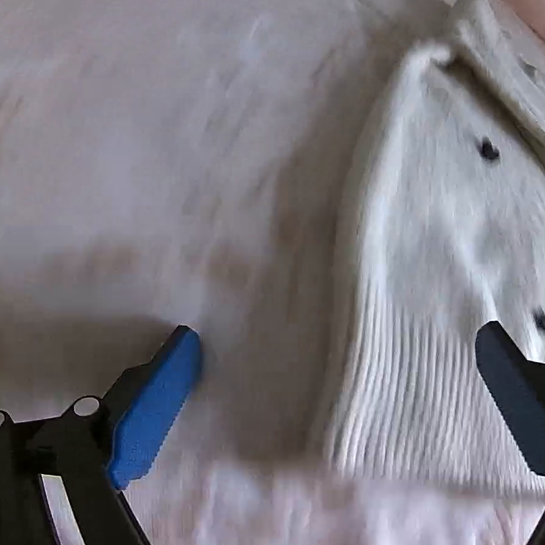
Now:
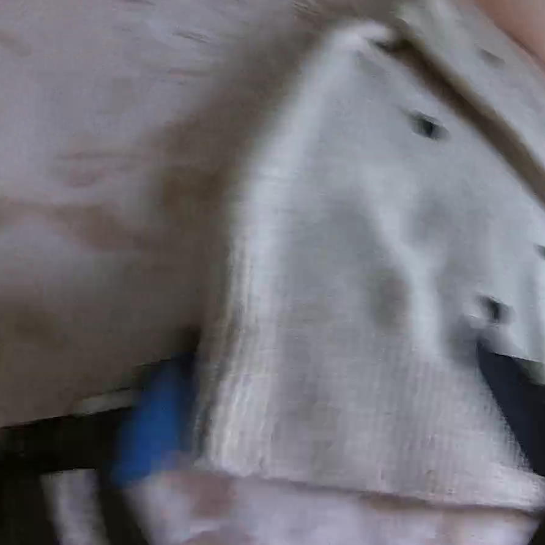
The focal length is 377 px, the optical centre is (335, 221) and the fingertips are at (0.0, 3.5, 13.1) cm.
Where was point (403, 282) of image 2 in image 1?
[477, 298]
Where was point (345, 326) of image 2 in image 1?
[440, 340]
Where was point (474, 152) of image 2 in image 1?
[523, 171]
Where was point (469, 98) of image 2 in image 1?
[517, 114]
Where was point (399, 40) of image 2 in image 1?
[455, 59]
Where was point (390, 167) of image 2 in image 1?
[460, 191]
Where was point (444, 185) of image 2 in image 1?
[502, 206]
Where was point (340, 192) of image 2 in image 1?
[425, 219]
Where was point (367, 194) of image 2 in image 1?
[445, 219]
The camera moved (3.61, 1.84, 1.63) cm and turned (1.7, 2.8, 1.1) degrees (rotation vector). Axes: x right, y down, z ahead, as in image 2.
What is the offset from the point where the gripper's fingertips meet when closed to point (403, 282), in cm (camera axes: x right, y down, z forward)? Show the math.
In image 1: (477, 298)
Lens distortion: too large to triangulate
Depth by eye: about 16.4 cm
Right of the camera = (x - centre x) * depth / focal length = (403 - 335) * 16.4 / 377 = 3.0 cm
Down from the camera = (y - centre y) * depth / focal length = (282 - 221) * 16.4 / 377 = 2.7 cm
From the fingertips = (right, down, depth) - fingertips = (3.0, 2.7, 16.4) - (0.0, 3.5, 13.1) = (3.0, -0.8, 3.3) cm
Between the fingers? no
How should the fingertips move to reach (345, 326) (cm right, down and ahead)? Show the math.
In image 1: (440, 340)
Lens distortion: too large to triangulate
Depth by eye: about 13.2 cm
Right of the camera = (x - centre x) * depth / focal length = (345 - 335) * 13.2 / 377 = 0.4 cm
Down from the camera = (y - centre y) * depth / focal length = (326 - 221) * 13.2 / 377 = 3.7 cm
From the fingertips = (right, down, depth) - fingertips = (0.4, 3.7, 13.2) - (0.0, 3.5, 13.1) = (0.4, 0.2, 0.1) cm
Between the fingers? yes
